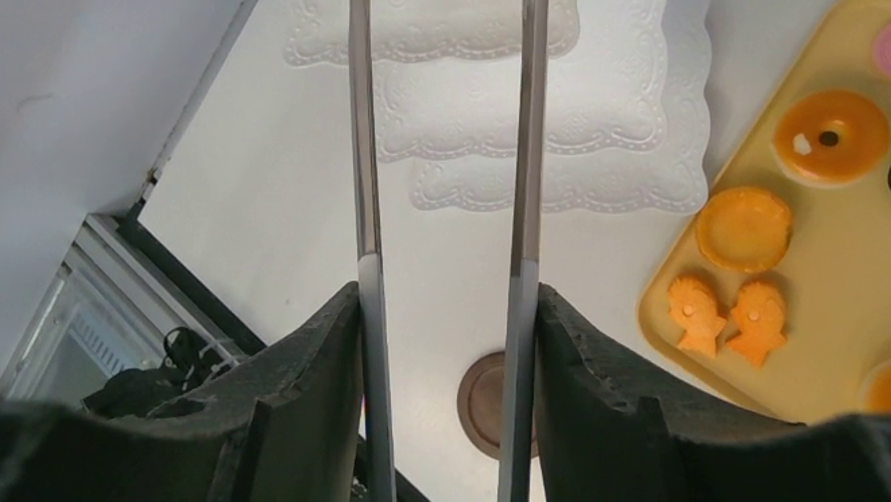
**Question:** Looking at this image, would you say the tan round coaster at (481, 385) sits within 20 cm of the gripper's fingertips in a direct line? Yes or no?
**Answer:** No.

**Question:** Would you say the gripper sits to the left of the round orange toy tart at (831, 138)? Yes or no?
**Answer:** Yes.

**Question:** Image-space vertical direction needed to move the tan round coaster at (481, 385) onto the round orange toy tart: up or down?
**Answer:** Up.

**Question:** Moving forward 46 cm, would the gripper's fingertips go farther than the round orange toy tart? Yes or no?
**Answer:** Yes.

